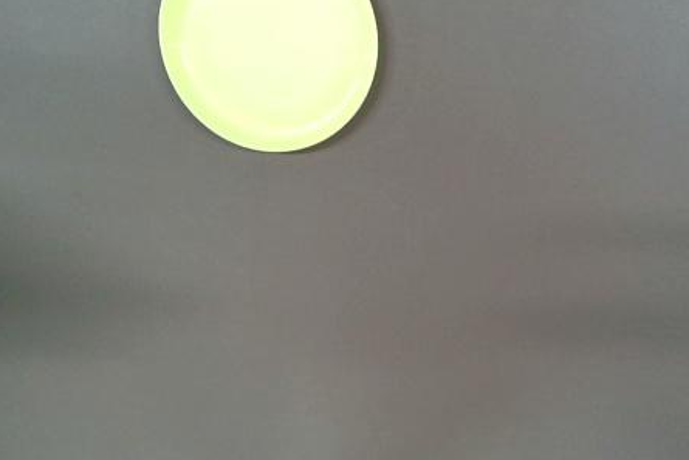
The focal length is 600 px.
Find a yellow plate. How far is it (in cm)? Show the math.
Location: (267, 17)
Opposite edges: (160, 36), (377, 36)
Size in the image = 377 − 160 = 217 px
True size ≈ 18.7 cm
Depth = focal length × true size ÷ size in the image = 600 × 18.7 ÷ 217 = 51.7 cm
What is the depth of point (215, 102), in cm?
53.8
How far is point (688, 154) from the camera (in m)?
0.557
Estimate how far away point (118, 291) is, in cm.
59.8
